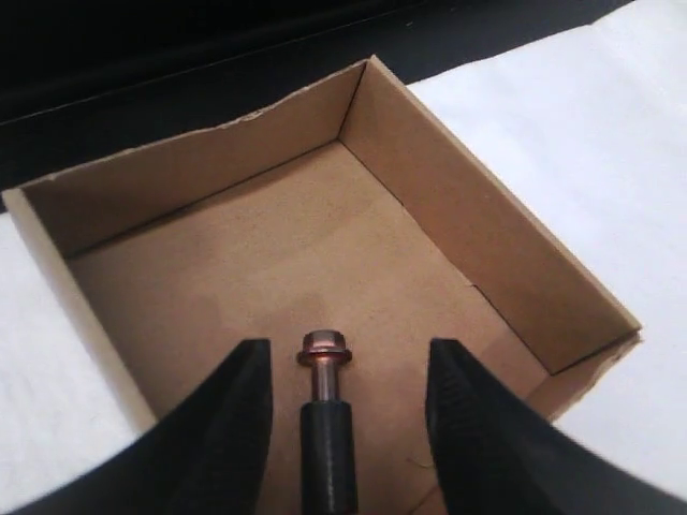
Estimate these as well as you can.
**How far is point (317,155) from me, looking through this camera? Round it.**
25cm

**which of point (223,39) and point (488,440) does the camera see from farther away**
point (223,39)

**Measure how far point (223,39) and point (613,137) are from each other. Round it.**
23cm

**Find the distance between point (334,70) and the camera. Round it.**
30cm

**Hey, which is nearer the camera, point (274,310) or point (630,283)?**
point (274,310)

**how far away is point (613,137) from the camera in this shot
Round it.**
31cm

